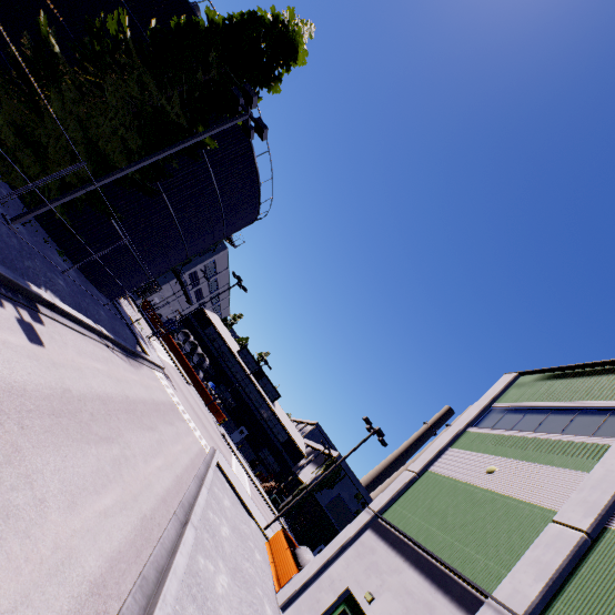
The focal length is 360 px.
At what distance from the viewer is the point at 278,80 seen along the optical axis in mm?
16840

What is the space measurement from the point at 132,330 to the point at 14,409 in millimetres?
19520

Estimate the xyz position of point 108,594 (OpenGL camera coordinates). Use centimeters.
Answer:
(-284, -406, -500)

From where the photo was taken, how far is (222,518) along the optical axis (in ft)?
52.4

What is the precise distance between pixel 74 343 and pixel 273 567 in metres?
14.1

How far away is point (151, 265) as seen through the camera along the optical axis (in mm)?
23081

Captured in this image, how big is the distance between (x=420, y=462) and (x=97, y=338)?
14958mm

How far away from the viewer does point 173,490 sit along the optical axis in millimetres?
10980

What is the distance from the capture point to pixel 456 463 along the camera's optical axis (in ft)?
49.3

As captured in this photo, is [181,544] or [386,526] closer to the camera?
[181,544]

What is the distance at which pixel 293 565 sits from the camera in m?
16.0

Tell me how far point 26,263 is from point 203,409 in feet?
112

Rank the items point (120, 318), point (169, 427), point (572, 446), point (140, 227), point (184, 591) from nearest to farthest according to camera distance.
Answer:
point (184, 591)
point (572, 446)
point (169, 427)
point (140, 227)
point (120, 318)

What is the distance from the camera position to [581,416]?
12849 mm

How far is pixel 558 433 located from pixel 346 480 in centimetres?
4055

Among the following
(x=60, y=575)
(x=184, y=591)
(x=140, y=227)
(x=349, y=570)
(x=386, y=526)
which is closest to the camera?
(x=60, y=575)

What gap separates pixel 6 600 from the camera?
3.47m

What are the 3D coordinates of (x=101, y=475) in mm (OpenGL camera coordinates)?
(-4156, -3362, -7031)

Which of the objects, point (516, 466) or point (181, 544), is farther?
point (516, 466)

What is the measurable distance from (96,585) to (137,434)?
21.6ft

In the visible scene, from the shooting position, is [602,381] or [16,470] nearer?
[16,470]

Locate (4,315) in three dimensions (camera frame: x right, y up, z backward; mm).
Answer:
(-6506, -164, -7362)

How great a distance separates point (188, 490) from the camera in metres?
12.3
